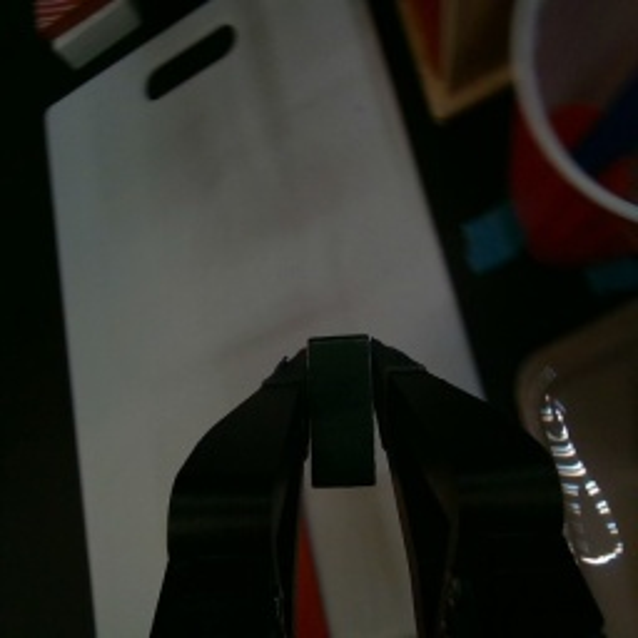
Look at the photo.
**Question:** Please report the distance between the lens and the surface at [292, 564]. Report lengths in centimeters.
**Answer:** 10.5 centimeters.

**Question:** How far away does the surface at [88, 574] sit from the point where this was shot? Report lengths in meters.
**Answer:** 0.265 meters.

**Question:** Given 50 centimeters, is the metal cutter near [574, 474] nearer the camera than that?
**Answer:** Yes.

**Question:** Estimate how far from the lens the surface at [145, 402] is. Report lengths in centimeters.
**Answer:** 27.4 centimeters.

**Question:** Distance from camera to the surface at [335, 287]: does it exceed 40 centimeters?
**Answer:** No.

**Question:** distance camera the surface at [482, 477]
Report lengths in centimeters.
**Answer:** 7.2 centimeters.

